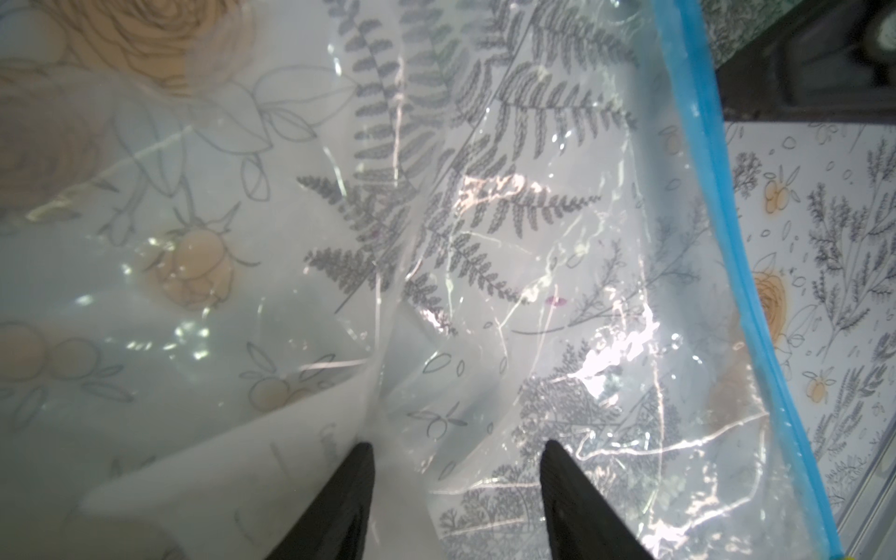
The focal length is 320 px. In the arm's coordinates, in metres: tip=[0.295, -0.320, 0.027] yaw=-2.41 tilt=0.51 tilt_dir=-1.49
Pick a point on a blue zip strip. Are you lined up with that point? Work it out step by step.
Blue zip strip: pixel (692, 82)
Spot straight below the gripper: (444, 439)
Gap right in the picture ≈ 0.096 m
Gap up in the picture ≈ 0.117 m
Picture right, in the arm's axes = (cos(yaw), sin(yaw)) = (cos(-2.41), sin(-2.41)) = (-0.744, -0.668)
Picture up, in the arm's axes = (-sin(yaw), cos(yaw)) = (0.668, -0.744)
Move = gap right × picture right + gap up × picture up = 0.096 × (-0.744, -0.668) + 0.117 × (0.668, -0.744) = (0.007, -0.151) m
New position = tip + move = (0.295, -0.320) + (0.007, -0.151) = (0.302, -0.471) m
Distance to move = √(0.007² + (-0.151)²) = 0.151 m
Lined up (within 0.02 m)? 0.151 ≥ 0.02, so no
